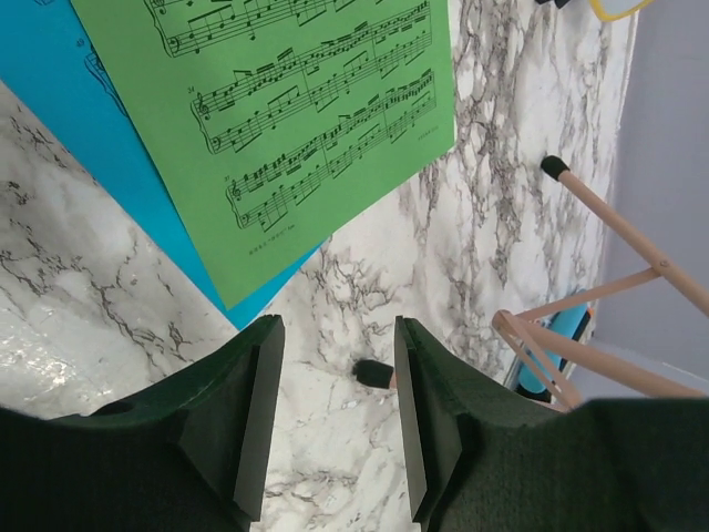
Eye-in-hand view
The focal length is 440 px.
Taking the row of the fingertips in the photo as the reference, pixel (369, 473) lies below it.
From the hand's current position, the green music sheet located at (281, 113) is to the left.
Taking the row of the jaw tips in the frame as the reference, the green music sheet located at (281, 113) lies above it.
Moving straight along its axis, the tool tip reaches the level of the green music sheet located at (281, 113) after 4.4 inches.
